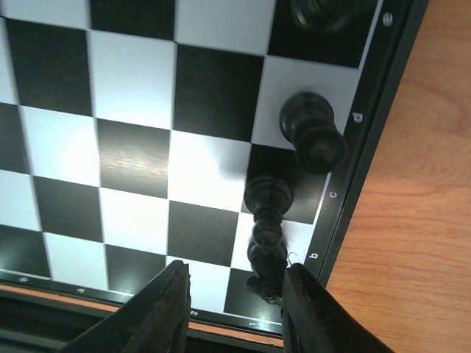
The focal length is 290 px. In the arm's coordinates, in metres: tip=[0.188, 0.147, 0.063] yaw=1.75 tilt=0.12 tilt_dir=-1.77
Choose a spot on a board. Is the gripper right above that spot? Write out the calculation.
Board: at (141, 106)
Going straight down, the gripper lands at: (248, 222)
Error right in the picture ≈ -0.042 m
Error up in the picture ≈ 0.049 m
Picture right, in the arm's axes = (cos(yaw), sin(yaw)) = (cos(1.75), sin(1.75)) = (-0.178, 0.984)
Picture up, in the arm's axes = (-sin(yaw), cos(yaw)) = (-0.984, -0.178)
Move = error right × picture right + error up × picture up = -0.042 × (-0.178, 0.984) + 0.049 × (-0.984, -0.178) = (-0.041, -0.050) m
New position = tip + move = (0.188, 0.147) + (-0.041, -0.050) = (0.147, 0.097) m
Length of the move = √((-0.041)² + (-0.050)²) = 0.065 m
Lined up (within 0.02 m)? 0.065 ≥ 0.02, so no
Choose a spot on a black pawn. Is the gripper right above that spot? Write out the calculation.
Black pawn: at (310, 132)
Going straight down, the gripper lands at: (248, 222)
Error right in the picture ≈ 0.017 m
Error up in the picture ≈ 0.051 m
Picture right, in the arm's axes = (cos(yaw), sin(yaw)) = (cos(1.75), sin(1.75)) = (-0.178, 0.984)
Picture up, in the arm's axes = (-sin(yaw), cos(yaw)) = (-0.984, -0.178)
Move = error right × picture right + error up × picture up = 0.017 × (-0.178, 0.984) + 0.051 × (-0.984, -0.178) = (-0.053, 0.008) m
New position = tip + move = (0.188, 0.147) + (-0.053, 0.008) = (0.135, 0.155) m
Length of the move = √((-0.053)² + 0.008²) = 0.054 m
Lined up (within 0.02 m)? 0.054 ≥ 0.02, so no
